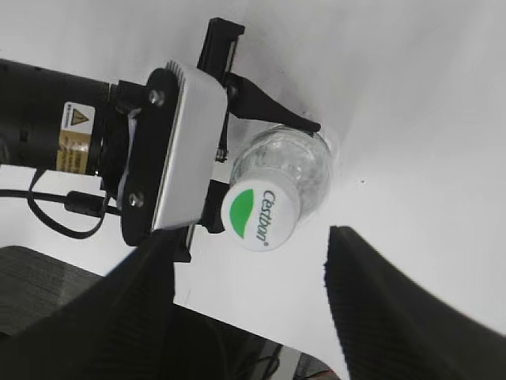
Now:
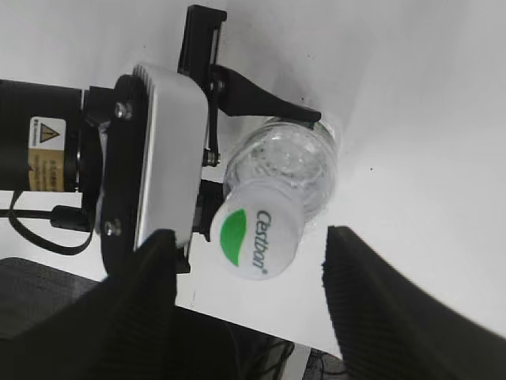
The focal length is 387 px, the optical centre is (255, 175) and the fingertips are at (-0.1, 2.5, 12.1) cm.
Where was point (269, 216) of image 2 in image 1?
[273, 196]
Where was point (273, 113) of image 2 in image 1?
[278, 120]
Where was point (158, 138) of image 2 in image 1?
[183, 127]
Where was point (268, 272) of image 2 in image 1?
[269, 245]
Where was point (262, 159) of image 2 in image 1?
[265, 158]
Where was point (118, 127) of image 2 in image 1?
[149, 112]
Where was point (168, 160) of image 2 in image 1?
[190, 146]
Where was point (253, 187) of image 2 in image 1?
[261, 171]
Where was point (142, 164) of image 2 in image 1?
[167, 148]
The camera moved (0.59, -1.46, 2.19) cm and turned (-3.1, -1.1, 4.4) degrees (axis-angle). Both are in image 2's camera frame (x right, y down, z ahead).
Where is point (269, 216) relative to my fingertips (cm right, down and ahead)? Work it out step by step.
In image 1: (273, 196)
Lens distortion: small
With the camera's turn undone = (273, 196) rotated by (3.1, 1.1, -4.4) degrees = (281, 173)
Disparity in y = 173 - 216 = -43 px
Pixels from centre = 173 - 175 = -2 px
Depth = (focal length * move down - pixels from centre * move ahead) / disparity = (387 * (-1.46) - (-2) * 2.19) / (-43) = (-565.02 - (-4.38)) / (-43) = -560.64 / (-43) = 13.0 cm
Right of the camera = (x - centre x) * depth / focal length = (269 - 255) * 13.0 / 387 = 0.5 cm
Down from the camera = (y - centre y) * depth / focal length = (216 - 175) * 13.0 / 387 = 1.4 cm
Offset = (right, down, depth) - fingertips = (0.5, 1.4, 13.0) - (-0.1, 2.5, 12.1) = (0.6, -1.1, 0.9) cm
Between the fingers? maybe
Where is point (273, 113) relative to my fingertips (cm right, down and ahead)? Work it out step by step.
In image 1: (278, 120)
Lens distortion: small
With the camera's turn undone = (278, 120) rotated by (3.1, 1.1, -4.4) degrees = (281, 96)
Disparity in y = 96 - 113 = -17 px
Pixels from centre = 96 - 175 = -79 px
Depth = (focal length * move down - pixels from centre * move ahead) / disparity = (387 * (-1.46) - (-79) * 2.19) / (-17) = (-565.02 - (-173.01)) / (-17) = -392.01 / (-17) = 23.1 cm
Right of the camera = (x - centre x) * depth / focal length = (273 - 255) * 23.1 / 387 = 1.1 cm
Down from the camera = (y - centre y) * depth / focal length = (113 - 175) * 23.1 / 387 = -3.7 cm
Offset = (right, down, depth) - fingertips = (1.1, -3.7, 23.1) - (-0.1, 2.5, 12.1) = (1.2, -6.2, 11.0) cm
Between the fingers? no
